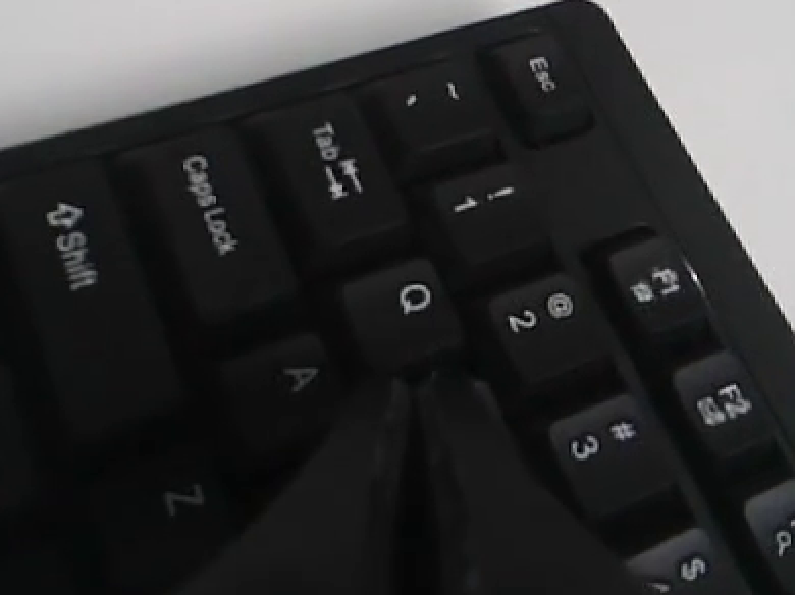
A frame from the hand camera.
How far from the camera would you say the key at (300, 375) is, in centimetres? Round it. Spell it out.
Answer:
thirteen centimetres
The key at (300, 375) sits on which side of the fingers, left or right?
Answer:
left
